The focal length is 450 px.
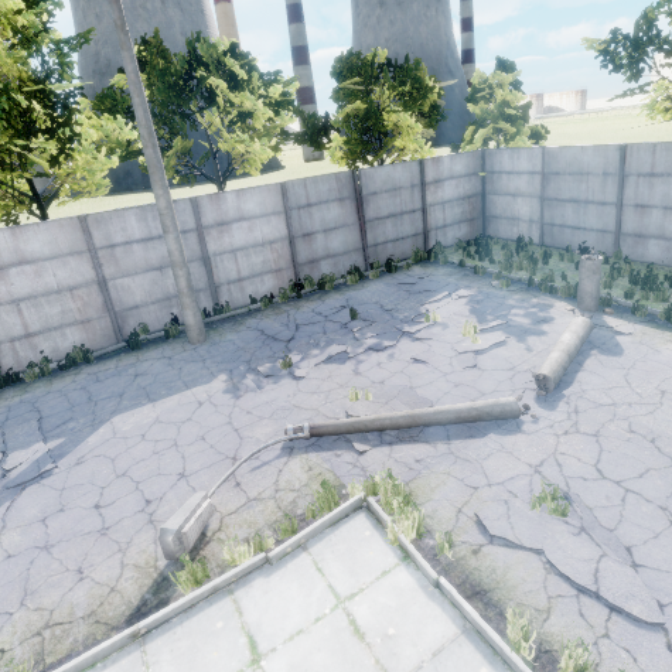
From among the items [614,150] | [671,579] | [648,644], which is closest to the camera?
[648,644]

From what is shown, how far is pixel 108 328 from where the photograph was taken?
42.8ft

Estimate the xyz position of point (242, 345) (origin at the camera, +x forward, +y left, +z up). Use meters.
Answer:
(12.19, 2.47, -0.21)

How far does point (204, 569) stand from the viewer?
5.91 m

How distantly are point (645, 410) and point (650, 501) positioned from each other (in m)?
2.18

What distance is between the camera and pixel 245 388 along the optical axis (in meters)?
10.1

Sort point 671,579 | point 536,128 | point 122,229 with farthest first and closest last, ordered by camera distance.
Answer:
1. point 536,128
2. point 122,229
3. point 671,579

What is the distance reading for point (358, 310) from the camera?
1323 cm

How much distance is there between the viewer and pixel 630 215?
550 inches

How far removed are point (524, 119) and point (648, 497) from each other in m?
16.8

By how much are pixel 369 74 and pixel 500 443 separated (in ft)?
53.0

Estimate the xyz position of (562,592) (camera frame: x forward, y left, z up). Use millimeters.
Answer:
(5205, -2499, -2785)

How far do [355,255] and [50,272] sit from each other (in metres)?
9.51

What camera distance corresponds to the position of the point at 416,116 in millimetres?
19896

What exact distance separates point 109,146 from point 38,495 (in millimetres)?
11275

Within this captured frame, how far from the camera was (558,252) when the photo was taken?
53.4ft

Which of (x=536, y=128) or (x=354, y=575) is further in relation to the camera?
(x=536, y=128)

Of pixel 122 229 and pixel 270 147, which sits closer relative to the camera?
pixel 122 229

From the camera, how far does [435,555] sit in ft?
19.1

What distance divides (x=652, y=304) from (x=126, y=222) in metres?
14.1

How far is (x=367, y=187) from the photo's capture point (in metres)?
15.8

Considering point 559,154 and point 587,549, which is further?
point 559,154

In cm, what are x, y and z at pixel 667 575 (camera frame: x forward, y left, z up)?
(520, -368, -263)
